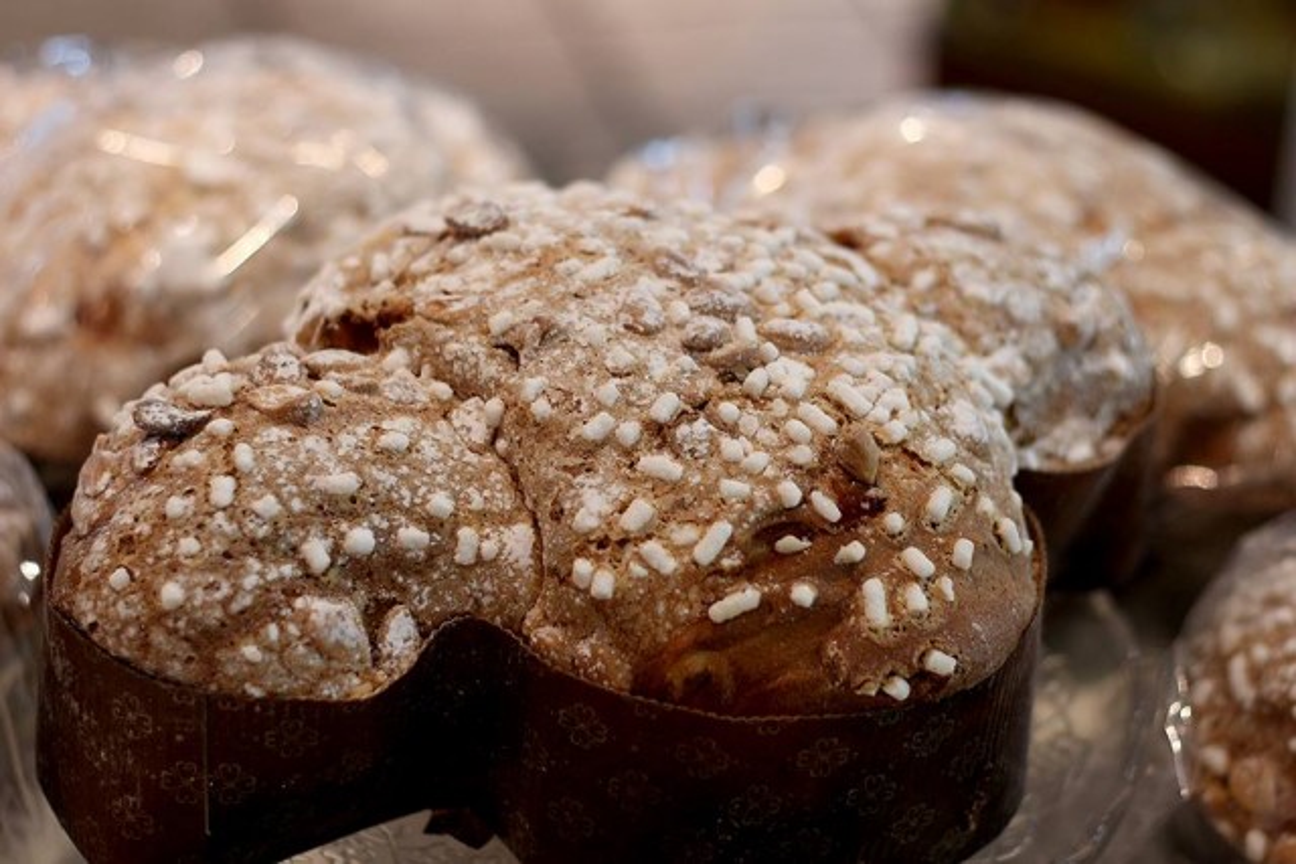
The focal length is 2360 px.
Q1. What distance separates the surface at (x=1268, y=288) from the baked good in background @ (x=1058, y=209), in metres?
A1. 0.063 m or so.

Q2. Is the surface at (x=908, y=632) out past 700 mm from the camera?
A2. no

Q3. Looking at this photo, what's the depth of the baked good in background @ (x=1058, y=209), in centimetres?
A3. 67.1 cm or so.

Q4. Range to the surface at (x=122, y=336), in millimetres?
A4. Maybe 625 mm.

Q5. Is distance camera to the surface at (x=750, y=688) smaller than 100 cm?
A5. yes

